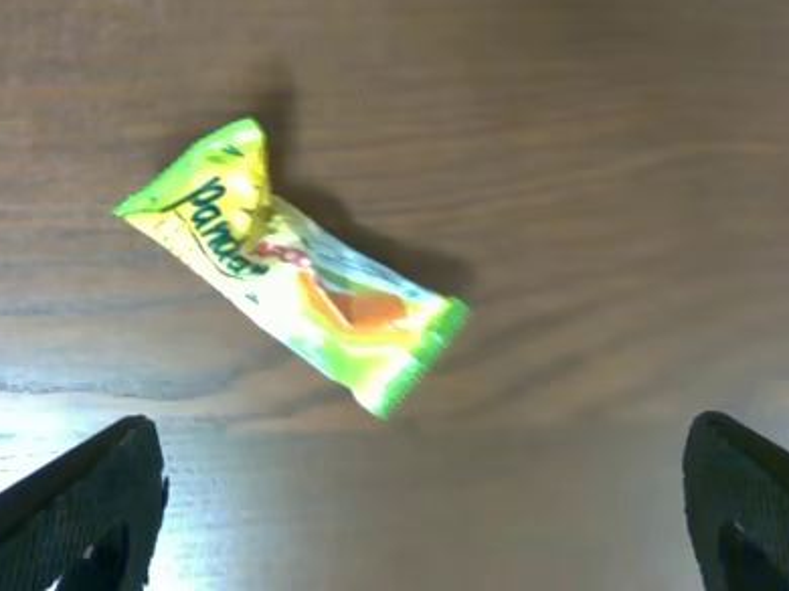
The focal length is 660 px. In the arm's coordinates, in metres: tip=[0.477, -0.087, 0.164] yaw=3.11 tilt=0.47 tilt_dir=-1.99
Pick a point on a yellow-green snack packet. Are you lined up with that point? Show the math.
Yellow-green snack packet: at (369, 326)
Going straight down, the gripper lands at: (340, 321)
Gap right in the image ≈ 0.010 m
Gap up in the image ≈ -0.003 m
Image right, in the arm's axes = (cos(yaw), sin(yaw)) = (cos(3.11), sin(3.11)) = (-1.000, 0.032)
Image up, in the arm's axes = (-sin(yaw), cos(yaw)) = (-0.032, -1.000)
Move = gap right × image right + gap up × image up = 0.010 × (-1.000, 0.032) + (-0.003) × (-0.032, -1.000) = (-0.010, 0.003) m
Target = tip + move = (0.477, -0.087) + (-0.010, 0.003) = (0.467, -0.084) m
Distance to move = √((-0.010)² + 0.003²) = 0.010 m
Lined up (within 0.02 m)? 0.010 < 0.02, so yes
